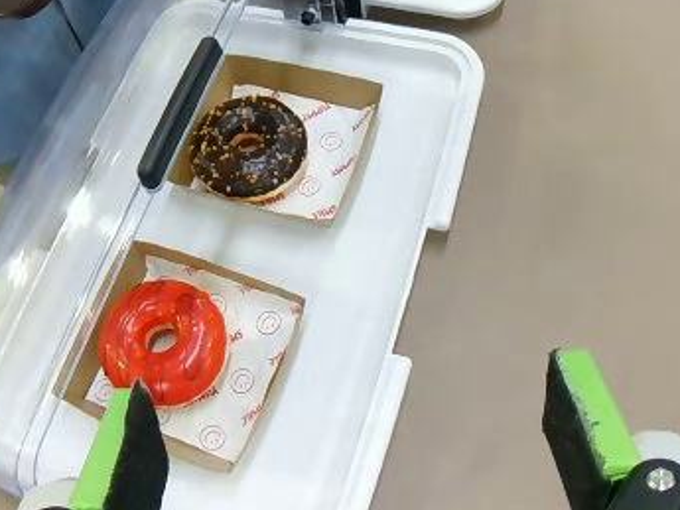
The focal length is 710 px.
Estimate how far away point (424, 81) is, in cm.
59.0
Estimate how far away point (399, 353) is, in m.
0.487
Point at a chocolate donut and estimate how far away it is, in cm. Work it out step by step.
Location: (251, 140)
Opposite edges: (208, 188), (287, 109)
Size in the image = sqrt((287 - 208)^2 + (188 - 109)^2) = 112 px
Actual size ≈ 9.2 cm
Depth = focal length * actual size / size in the image = 710 * 9.2 / 112 = 58.3 cm
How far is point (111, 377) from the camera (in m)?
0.469
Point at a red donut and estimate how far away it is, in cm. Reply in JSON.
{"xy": [176, 373], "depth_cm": 46.0}
